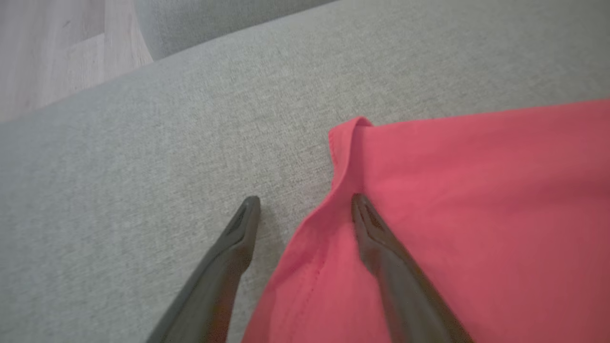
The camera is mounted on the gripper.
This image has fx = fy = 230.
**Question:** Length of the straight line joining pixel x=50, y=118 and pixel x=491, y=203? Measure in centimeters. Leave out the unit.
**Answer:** 26.3

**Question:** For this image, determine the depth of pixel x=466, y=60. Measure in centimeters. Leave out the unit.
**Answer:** 13.0

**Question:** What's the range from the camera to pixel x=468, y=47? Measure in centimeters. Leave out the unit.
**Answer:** 13.4

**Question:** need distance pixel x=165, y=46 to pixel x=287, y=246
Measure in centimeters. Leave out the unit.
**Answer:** 32.3

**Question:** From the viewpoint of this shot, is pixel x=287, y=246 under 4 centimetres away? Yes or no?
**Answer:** No.

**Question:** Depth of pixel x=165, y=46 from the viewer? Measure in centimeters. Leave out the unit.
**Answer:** 28.5

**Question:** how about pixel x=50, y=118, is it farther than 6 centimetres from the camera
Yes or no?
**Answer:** Yes.

